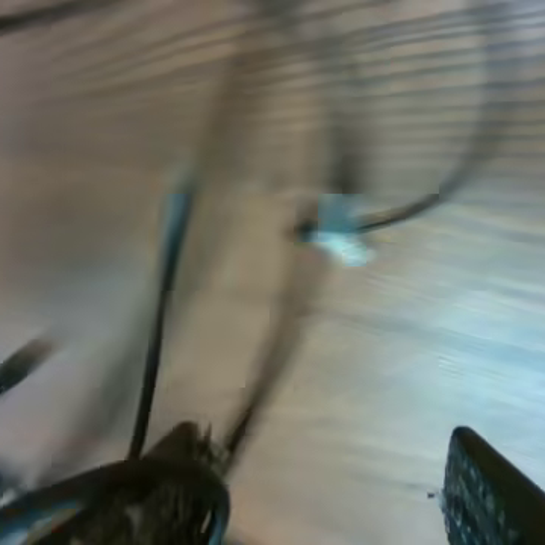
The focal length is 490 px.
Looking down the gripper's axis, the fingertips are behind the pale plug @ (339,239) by 0.190 meters.
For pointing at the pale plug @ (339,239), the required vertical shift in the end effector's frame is down.
